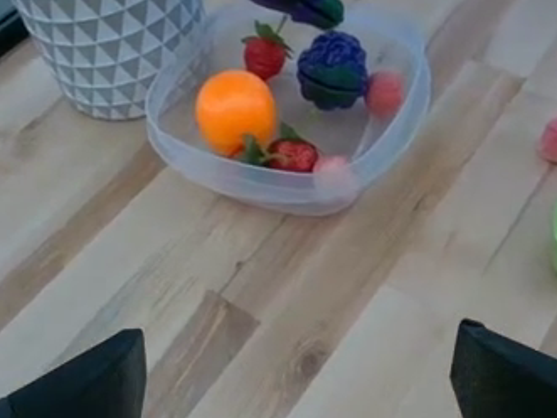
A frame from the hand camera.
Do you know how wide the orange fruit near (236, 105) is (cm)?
5.1 centimetres
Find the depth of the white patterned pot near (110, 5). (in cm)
34.6 centimetres
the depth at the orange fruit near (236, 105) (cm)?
34.5 centimetres
